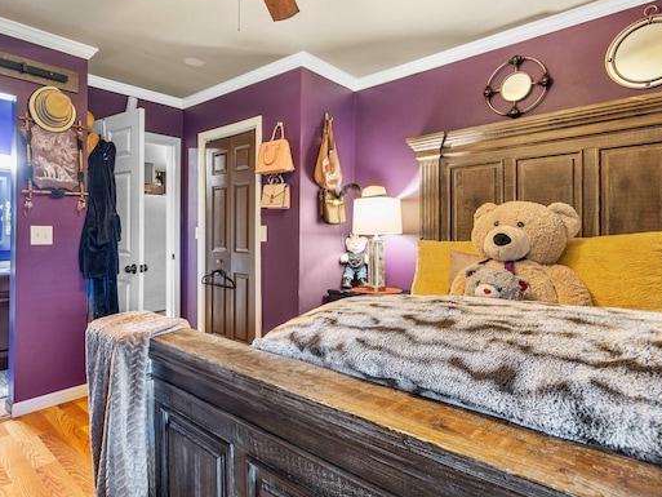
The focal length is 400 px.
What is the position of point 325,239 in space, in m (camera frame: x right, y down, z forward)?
(-0.05, -0.08, 3.25)

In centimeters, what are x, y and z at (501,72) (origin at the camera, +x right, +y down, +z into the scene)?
(116, -121, 278)

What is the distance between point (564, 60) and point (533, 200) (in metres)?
0.91

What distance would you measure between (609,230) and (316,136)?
2.00 metres

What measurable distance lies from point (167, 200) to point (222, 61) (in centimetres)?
158

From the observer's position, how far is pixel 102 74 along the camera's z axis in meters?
3.17

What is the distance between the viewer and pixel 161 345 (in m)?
1.00

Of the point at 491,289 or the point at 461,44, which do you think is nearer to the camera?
the point at 491,289

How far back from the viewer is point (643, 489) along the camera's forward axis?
1.41 ft

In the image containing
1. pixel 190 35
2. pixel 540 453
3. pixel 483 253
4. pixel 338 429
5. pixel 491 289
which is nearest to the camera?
pixel 540 453

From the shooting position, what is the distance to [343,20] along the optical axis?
97.2 inches

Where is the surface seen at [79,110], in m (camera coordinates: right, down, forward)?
(-1.85, -1.01, 2.72)

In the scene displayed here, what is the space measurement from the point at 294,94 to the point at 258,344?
8.22 feet

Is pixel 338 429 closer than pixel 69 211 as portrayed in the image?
Yes

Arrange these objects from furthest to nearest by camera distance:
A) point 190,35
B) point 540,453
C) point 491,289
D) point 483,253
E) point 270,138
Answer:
point 270,138 → point 190,35 → point 483,253 → point 491,289 → point 540,453

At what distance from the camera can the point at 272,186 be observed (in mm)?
3041

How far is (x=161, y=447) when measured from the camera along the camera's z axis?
41.9 inches

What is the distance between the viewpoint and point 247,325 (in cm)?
340

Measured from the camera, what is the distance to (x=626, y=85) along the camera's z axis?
2.36m

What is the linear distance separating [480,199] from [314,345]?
222 cm

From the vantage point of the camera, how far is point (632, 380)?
0.52m

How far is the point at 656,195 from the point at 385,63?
1.98 metres

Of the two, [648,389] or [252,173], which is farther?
[252,173]
